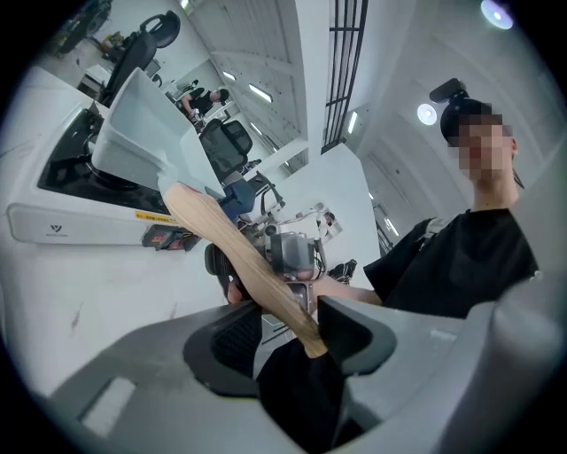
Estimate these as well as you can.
> Of point (243, 193) and point (291, 156), which sits deeper in the scene? Reply in plain English.
Point (291, 156) is more distant.
> Work out which of point (335, 260) and point (283, 152) is closer to the camera. Reply in plain English.
Looks like point (283, 152).
> Say which is more distant from the camera: point (238, 159) or point (361, 116). Reply in plain English.
Probably point (361, 116).
> Estimate depth: point (323, 189). Give it in feet. Reply in plain English.
Maybe 11 ft.
> how far between point (335, 260) and point (323, 189)
Give it in feet. Reply in plain English.
6 ft
